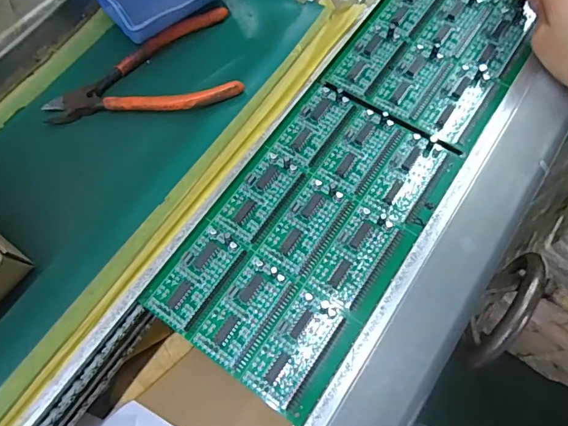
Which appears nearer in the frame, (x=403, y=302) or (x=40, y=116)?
(x=403, y=302)

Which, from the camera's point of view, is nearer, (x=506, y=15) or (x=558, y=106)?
(x=558, y=106)

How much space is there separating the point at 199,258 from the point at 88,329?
79 millimetres

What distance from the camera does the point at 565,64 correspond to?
0.298m

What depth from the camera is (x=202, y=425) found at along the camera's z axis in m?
0.341

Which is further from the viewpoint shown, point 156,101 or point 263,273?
point 156,101

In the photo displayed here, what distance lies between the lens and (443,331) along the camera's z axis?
25.5 cm

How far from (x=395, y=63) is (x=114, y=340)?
0.288m

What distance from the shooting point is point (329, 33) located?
0.343 metres

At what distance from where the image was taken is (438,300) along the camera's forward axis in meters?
0.263

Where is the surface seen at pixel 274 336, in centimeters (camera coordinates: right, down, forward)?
(-0.6, 7.5, 26.9)

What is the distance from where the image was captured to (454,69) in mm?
342

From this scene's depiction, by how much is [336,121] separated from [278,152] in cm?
5.1

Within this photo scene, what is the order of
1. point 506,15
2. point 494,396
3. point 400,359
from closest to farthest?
point 400,359 < point 506,15 < point 494,396

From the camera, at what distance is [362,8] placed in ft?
1.174

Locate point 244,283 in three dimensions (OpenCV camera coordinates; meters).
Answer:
(-0.026, 0.045, 0.281)

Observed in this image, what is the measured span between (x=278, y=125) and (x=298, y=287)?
0.122 m

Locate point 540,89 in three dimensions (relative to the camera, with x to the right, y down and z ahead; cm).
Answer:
(18.3, -8.8, 31.7)

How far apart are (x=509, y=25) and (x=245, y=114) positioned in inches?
9.13

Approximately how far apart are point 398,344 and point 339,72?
20.9 centimetres

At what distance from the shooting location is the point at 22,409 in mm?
247

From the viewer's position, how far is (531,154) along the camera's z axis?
29.6 cm

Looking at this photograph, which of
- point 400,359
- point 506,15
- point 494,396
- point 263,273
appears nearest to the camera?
point 400,359
